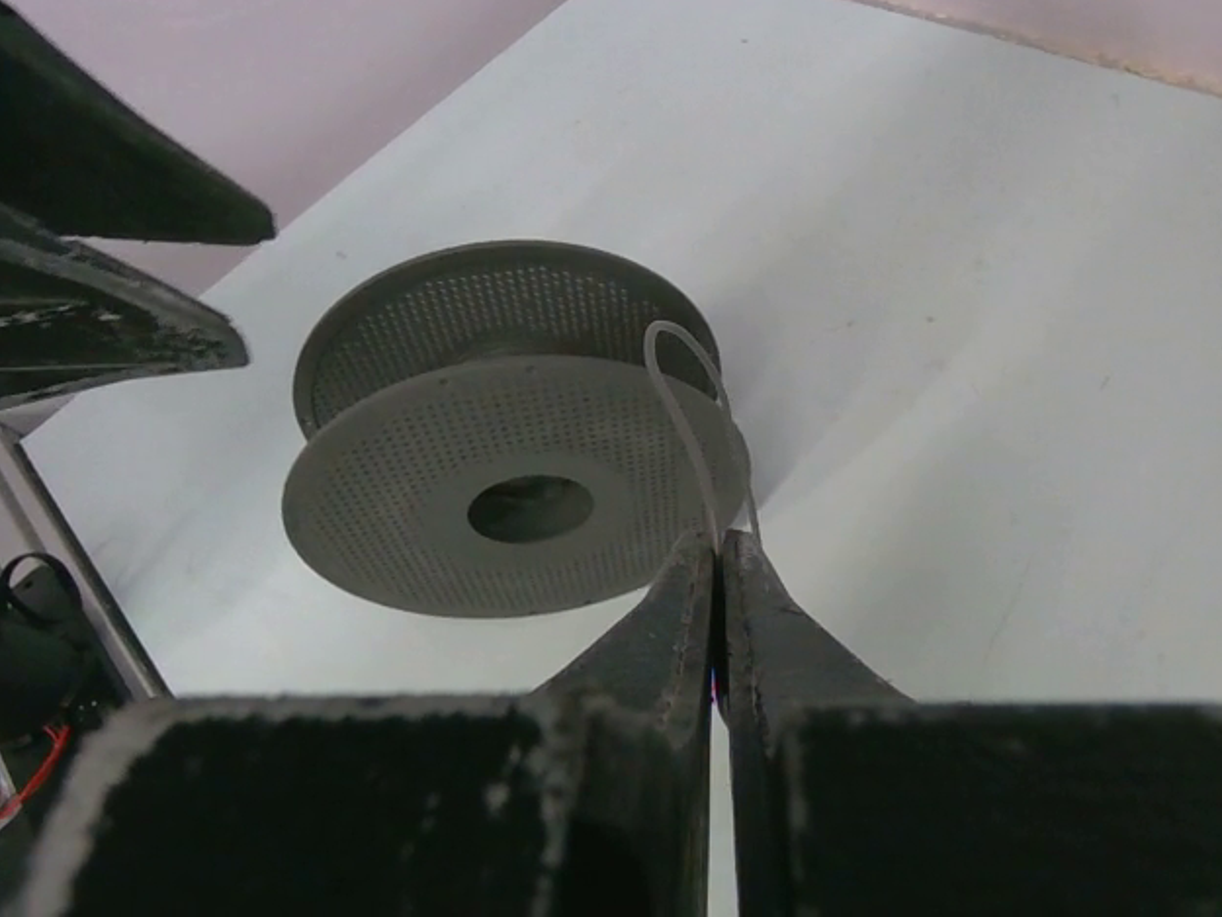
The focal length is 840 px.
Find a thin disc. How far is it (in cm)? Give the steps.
Position in the image: (493, 491)
Endpoints: (285, 527), (685, 455)
Size in pixels = sqrt((685 - 285)**2 + (527 - 455)**2) = 406 px
Actual size ~ 16.0 cm
Distance from the camera = focal length * actual size / size in pixels = 840 * 16.0 / 406 = 33.1 cm
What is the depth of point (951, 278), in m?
0.52
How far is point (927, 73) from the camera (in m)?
0.62
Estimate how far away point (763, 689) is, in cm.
7.9
